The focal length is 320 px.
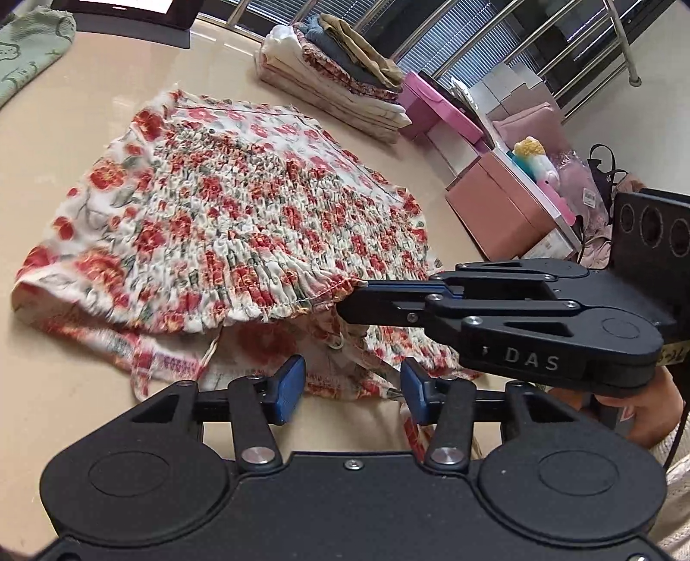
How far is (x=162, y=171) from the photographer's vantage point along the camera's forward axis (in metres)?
0.18

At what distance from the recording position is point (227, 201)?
0.670ft

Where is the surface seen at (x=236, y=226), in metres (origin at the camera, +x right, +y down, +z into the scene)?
(-0.074, -0.036, 0.194)

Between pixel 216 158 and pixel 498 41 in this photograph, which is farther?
pixel 498 41

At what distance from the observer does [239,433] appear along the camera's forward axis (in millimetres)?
64

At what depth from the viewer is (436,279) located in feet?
0.54

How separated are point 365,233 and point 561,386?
22.7 centimetres

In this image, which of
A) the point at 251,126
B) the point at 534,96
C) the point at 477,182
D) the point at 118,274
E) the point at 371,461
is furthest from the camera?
the point at 534,96

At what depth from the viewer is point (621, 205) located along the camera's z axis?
137 mm

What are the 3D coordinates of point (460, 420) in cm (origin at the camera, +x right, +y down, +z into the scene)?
(2.6, 3.4, 7.1)

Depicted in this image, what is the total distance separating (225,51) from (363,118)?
27.0 centimetres

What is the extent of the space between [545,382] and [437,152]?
0.69 m

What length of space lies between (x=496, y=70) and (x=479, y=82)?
0.06 m

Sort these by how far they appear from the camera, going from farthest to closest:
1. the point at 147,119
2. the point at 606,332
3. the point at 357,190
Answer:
1. the point at 357,190
2. the point at 147,119
3. the point at 606,332

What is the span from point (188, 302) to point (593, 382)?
6.92 inches

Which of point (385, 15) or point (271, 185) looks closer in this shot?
point (271, 185)

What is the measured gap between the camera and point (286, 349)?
168mm

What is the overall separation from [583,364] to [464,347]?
4.6 centimetres

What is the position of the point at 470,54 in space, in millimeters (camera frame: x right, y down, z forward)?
(326, -640, 689)

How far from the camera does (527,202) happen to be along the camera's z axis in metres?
0.45

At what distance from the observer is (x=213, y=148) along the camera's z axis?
23.1 centimetres

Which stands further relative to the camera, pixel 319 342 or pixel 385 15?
pixel 385 15

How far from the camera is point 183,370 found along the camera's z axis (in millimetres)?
126
